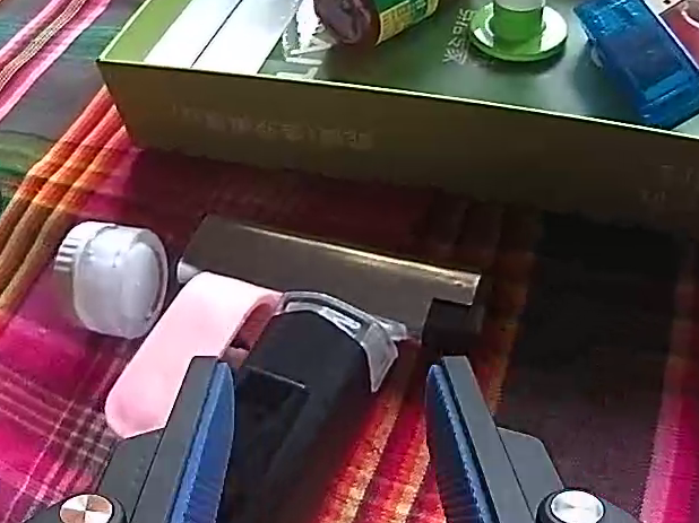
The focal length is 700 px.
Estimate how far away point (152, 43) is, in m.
0.21
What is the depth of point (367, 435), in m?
0.15
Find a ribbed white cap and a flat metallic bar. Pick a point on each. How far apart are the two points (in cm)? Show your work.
Ribbed white cap: pixel (112, 276), depth ≈ 15.7 cm
Flat metallic bar: pixel (338, 263), depth ≈ 16.4 cm
Gap across the image ≈ 5.3 cm
Depth gap = 16.4 - 15.7 = 0.7 cm
Total distance = √(gap across the image² + depth gap²) = √(5.3² + 0.7²) = 5.3 cm
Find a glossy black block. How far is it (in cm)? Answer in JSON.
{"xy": [305, 383], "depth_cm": 13.3}
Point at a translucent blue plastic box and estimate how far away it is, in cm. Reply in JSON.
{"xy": [645, 49], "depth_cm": 18.5}
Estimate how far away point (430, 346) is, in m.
0.15
